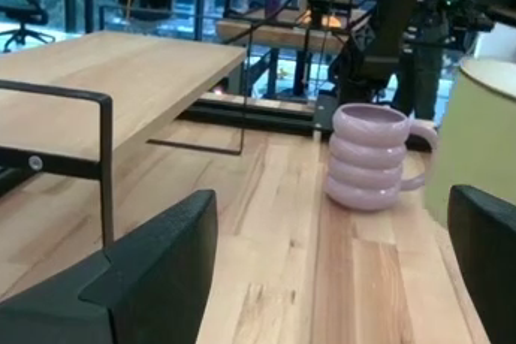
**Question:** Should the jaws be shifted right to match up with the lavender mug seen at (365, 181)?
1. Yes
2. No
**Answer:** 1. Yes

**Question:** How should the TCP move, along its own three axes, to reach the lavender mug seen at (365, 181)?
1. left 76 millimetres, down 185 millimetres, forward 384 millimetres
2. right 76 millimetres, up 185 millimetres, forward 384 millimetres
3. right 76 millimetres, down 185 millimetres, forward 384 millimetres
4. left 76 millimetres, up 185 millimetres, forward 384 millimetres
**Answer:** 3. right 76 millimetres, down 185 millimetres, forward 384 millimetres

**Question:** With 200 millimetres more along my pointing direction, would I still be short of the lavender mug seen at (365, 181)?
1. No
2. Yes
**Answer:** 2. Yes

